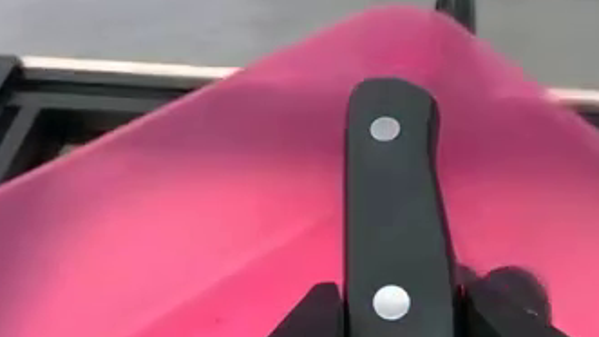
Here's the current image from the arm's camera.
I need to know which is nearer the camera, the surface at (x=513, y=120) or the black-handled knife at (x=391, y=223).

The black-handled knife at (x=391, y=223) is closer.

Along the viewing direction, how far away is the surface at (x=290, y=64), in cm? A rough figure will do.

The depth is 16 cm.

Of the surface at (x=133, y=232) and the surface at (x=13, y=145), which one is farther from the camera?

The more distant is the surface at (x=13, y=145).

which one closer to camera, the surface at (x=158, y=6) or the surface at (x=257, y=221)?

Looks like the surface at (x=257, y=221).

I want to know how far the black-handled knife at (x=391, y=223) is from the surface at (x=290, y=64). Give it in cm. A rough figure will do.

7 cm

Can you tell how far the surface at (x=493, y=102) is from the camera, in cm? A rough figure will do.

That's 15 cm.

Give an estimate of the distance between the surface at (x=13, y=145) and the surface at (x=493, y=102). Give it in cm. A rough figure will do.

Looks like 16 cm.

